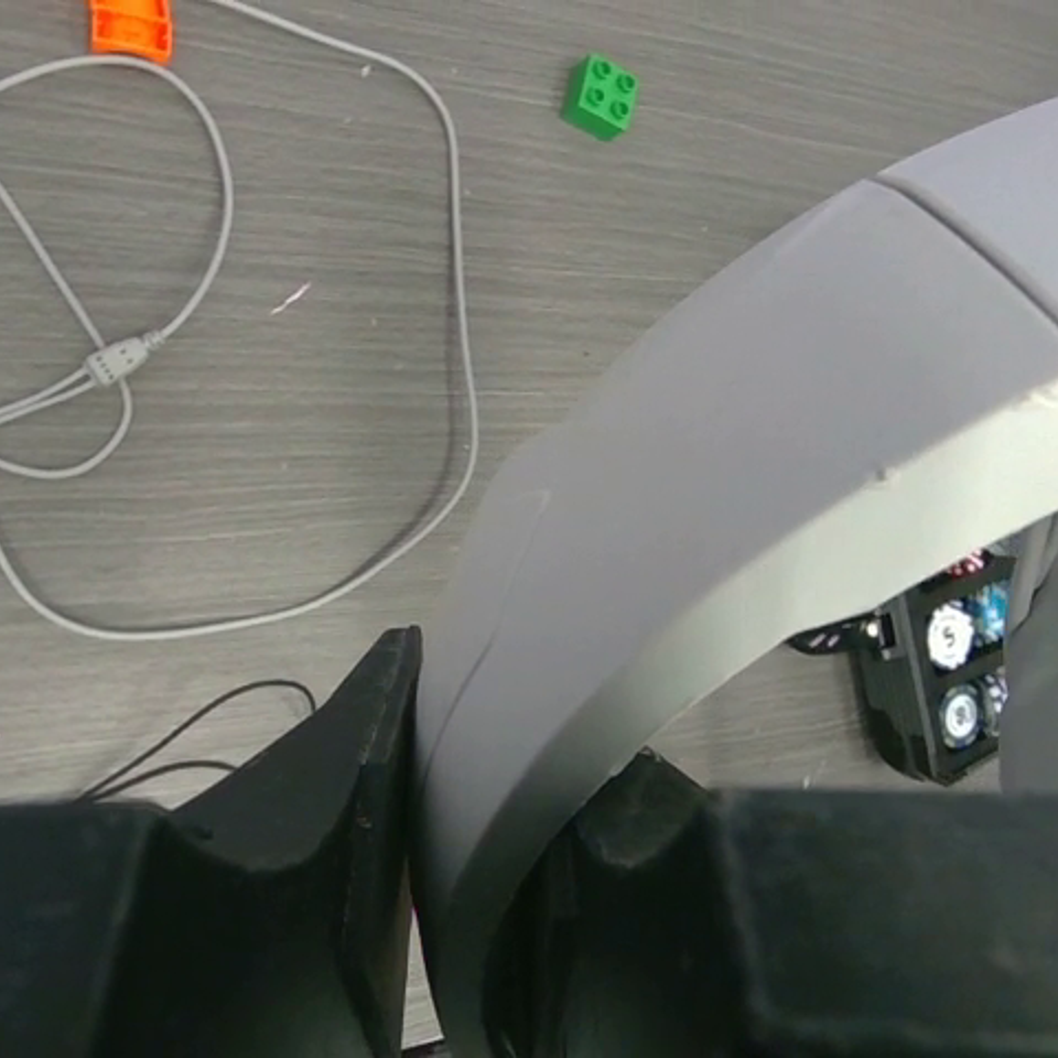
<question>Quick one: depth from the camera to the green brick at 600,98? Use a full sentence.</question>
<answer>The range from the camera to the green brick at 600,98 is 0.51 meters.</answer>
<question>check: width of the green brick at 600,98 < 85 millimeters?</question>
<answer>Yep</answer>
